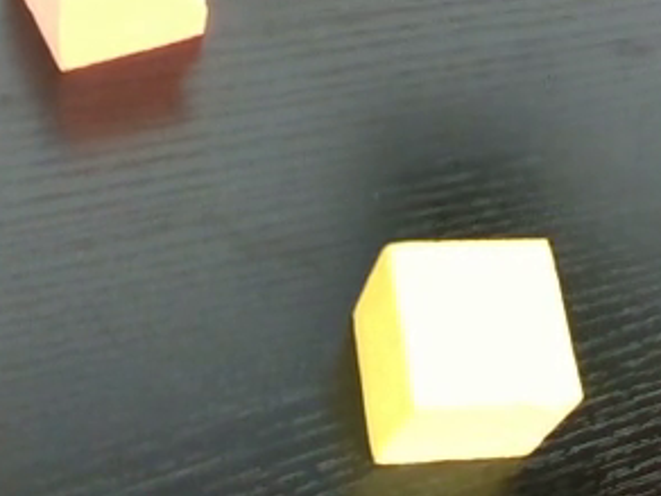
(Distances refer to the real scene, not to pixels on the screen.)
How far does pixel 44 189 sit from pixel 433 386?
10.7cm

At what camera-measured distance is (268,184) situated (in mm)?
330

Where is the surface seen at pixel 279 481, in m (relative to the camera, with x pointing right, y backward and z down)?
(-0.011, -0.294, 0.050)

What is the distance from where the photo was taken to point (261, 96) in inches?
13.46

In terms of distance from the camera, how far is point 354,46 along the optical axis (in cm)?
35.6

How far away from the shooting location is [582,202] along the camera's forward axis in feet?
1.132

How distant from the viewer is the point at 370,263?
0.324m

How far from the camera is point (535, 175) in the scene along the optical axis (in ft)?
1.137

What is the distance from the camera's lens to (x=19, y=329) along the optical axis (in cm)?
30.0

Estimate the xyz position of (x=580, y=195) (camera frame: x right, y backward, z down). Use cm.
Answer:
(6.4, -34.6, -1.3)

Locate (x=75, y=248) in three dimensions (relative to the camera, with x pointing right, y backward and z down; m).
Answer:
(-0.057, -0.312, 0.000)

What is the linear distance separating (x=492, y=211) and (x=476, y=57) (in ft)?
0.156

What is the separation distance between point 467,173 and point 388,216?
2.6cm

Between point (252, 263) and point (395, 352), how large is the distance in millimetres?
54

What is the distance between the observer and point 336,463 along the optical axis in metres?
0.298

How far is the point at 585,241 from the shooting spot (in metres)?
0.339

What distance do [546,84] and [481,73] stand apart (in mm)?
18

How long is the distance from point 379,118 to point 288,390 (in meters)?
0.080
